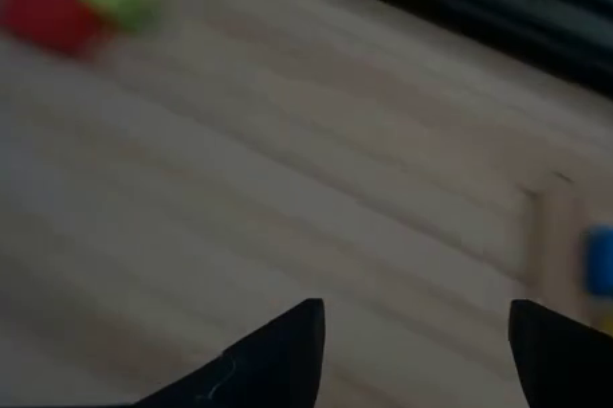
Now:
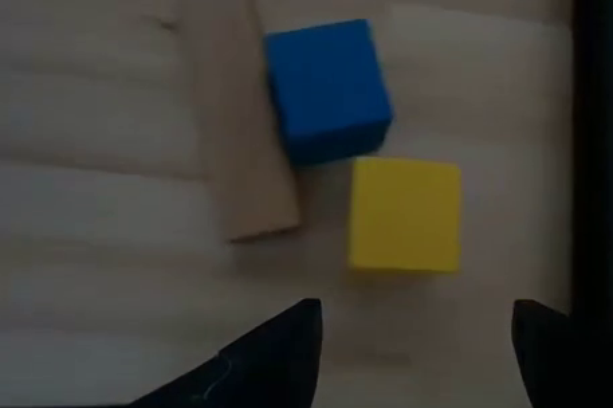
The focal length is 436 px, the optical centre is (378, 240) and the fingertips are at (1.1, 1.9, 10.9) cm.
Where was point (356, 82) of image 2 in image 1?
out of view
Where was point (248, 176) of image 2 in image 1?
[556, 290]
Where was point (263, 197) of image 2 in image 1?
[560, 305]
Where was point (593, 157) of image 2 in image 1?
out of view
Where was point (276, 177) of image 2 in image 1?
[574, 297]
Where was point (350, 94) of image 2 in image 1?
out of view
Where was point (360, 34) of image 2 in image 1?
out of view
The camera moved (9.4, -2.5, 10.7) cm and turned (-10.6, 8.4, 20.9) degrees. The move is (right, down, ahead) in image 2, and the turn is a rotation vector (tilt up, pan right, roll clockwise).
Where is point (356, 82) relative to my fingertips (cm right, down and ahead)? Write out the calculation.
Match in image 1: out of view, so can't triangulate
Depth ≈ 11.8 cm
Right of the camera = (x - centre x) * depth / focal length = (356 - 378) * 11.8 / 436 = -0.6 cm
Down from the camera = (y - centre y) * depth / focal length = (82 - 240) * 11.8 / 436 = -4.3 cm
From the fingertips = (right, down, depth) - fingertips = (-0.6, -4.3, 11.8) - (1.1, 1.9, 10.9) = (-1.7, -6.2, 0.9) cm
Would the fingertips close on that exact spot? no
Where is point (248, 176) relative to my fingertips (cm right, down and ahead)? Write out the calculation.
Match in image 1: (556, 290)
Lens distortion: small
With the camera's turn undone = (556, 290) rotated by (10.6, -8.4, -20.9) degrees = (479, 157)
Shift in x = 479 - 248 = 231 px
Pixels from centre = 479 - 378 = 101 px
Depth = (focal length * move right - pixels from centre * move ahead) / shift = (436 * 9.4 - 101 * 10.7) / 231 = (4098.4 - 1080.7) / 231 = 3017.7 / 231 = 13.1 cm
Right of the camera = (x - centre x) * depth / focal length = (248 - 378) * 13.1 / 436 = -3.9 cm
Down from the camera = (y - centre y) * depth / focal length = (176 - 240) * 13.1 / 436 = -1.9 cm
From the fingertips = (right, down, depth) - fingertips = (-3.9, -1.9, 13.1) - (1.1, 1.9, 10.9) = (-5.0, -3.8, 2.2) cm
Would the fingertips close on that exact spot? no
